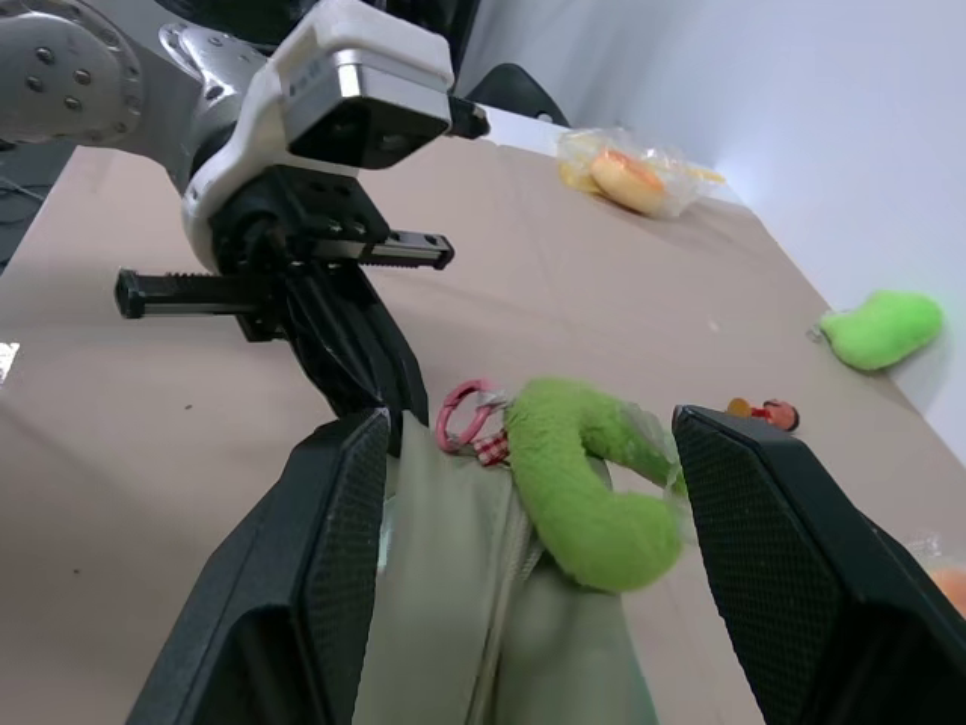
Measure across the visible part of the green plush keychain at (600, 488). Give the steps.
Physical size ~ 5.2 cm
Opposite edges: (571, 380), (628, 589)
Apparent size = sqrt((628 - 571)**2 + (589 - 380)**2) = 217 px
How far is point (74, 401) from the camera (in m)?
0.309
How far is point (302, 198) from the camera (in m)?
0.193
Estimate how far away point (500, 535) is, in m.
0.138
